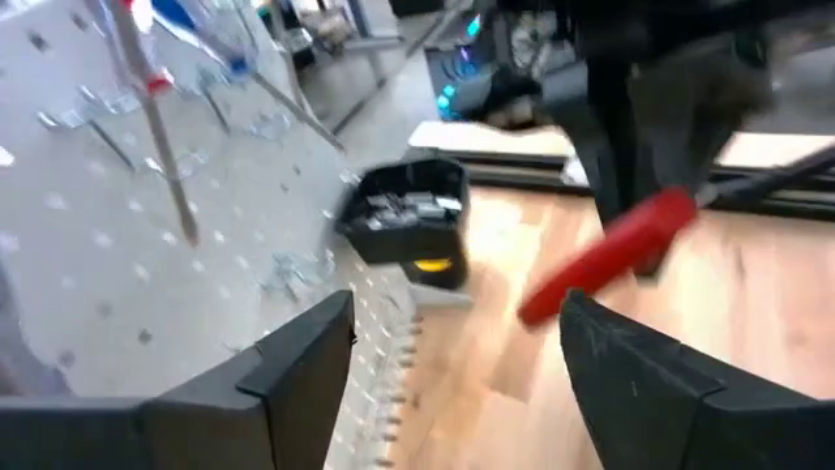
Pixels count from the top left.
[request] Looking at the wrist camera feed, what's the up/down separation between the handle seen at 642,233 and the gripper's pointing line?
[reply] up 15 mm
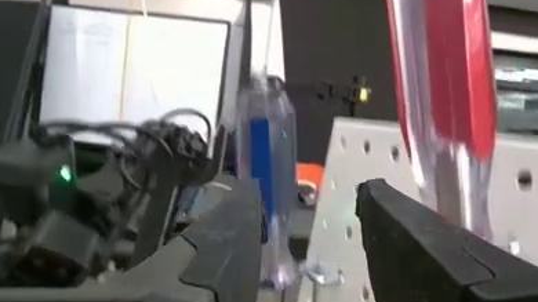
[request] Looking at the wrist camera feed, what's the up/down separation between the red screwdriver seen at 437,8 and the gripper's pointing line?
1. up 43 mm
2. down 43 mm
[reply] 1.
